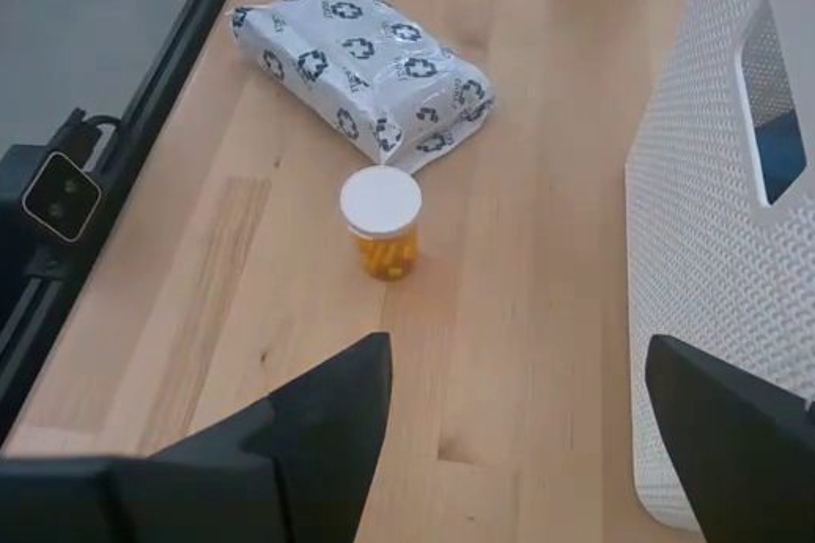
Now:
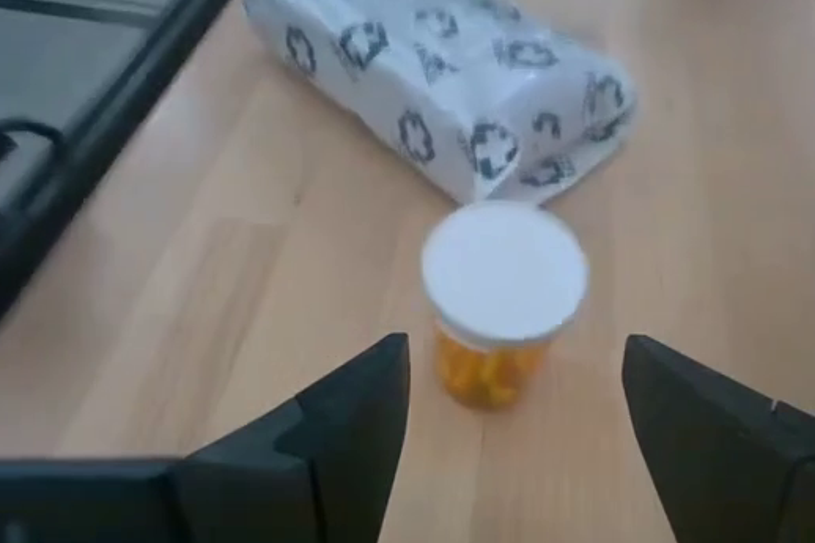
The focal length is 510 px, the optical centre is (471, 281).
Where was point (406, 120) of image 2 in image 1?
[341, 114]
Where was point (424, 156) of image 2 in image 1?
[353, 135]
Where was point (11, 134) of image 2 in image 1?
[99, 127]
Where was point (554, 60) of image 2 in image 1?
[434, 72]
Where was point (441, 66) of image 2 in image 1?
[359, 82]
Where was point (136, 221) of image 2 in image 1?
[177, 177]
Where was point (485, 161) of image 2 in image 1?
[384, 141]
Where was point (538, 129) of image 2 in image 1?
[421, 118]
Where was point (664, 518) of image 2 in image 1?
[478, 333]
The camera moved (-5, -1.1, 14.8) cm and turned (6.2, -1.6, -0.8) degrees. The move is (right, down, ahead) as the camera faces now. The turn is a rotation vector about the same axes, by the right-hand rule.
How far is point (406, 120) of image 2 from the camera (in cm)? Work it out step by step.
Match in image 1: (341, 114)
Lens distortion: small
Without the rotation = (341, 114) rotated by (-6.2, 1.6, 0.8) degrees = (361, 172)
Parallax in y = 172 − 120 = 52 px
Pixels from centre = 172 − 281 = -109 px
Depth = (focal length × move down − pixels from centre × move ahead) ÷ parallax = (510 × (-1.1) − (-109) × 14.8) ÷ 52 = (-561 − (-1613.2)) ÷ 52 = 1052.2 ÷ 52 = 20.2 cm
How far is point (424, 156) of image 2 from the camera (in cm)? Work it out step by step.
Match in image 1: (353, 135)
Lens distortion: small
Without the rotation = (353, 135) rotated by (-6.2, 1.6, 0.8) degrees = (372, 192)
Parallax in x = 372 − 424 = -52 px
Pixels from centre = 372 − 471 = -99 px
Depth = (focal length × move right − pixels from centre × move ahead) ÷ parallax = (510 × (-5) − (-99) × 14.8) ÷ (-52) = (-2550 − (-1465.2)) ÷ (-52) = -1084.8 ÷ (-52) = 20.9 cm
